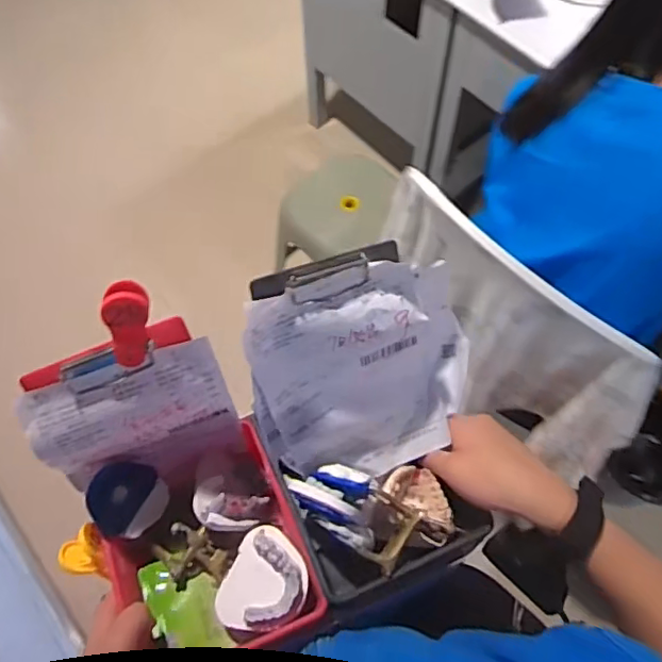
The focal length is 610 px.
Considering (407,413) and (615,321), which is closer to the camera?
(407,413)

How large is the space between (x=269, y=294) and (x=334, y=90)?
6.476 ft

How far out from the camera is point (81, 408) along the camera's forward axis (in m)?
0.452

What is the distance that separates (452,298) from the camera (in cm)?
102.4

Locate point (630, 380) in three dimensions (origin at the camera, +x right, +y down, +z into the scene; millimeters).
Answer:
(420, 69, 853)

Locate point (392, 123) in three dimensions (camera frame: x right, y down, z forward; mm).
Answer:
(197, -666, 1956)

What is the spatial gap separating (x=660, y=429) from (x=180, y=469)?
4.895ft

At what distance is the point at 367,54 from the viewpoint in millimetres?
1870

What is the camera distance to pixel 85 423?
45.6 cm

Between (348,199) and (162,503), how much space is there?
116.6 cm

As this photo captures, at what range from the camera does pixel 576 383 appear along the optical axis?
968mm

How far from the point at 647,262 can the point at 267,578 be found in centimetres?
83.2

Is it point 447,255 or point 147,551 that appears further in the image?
point 447,255

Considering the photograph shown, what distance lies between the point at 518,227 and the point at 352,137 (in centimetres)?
132.4

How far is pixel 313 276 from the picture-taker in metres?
0.457

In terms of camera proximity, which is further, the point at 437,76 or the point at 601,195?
the point at 437,76

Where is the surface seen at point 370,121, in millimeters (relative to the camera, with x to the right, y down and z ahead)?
(141, -739, 2149)

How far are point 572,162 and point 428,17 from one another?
725 mm

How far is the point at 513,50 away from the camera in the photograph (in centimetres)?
138.5

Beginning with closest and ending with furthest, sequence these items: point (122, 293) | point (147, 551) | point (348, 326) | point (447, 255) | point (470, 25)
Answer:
point (122, 293) < point (348, 326) < point (147, 551) < point (447, 255) < point (470, 25)

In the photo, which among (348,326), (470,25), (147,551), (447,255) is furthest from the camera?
(470,25)

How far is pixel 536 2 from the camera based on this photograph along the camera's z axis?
4.483 ft

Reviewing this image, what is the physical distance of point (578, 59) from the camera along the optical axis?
3.163ft
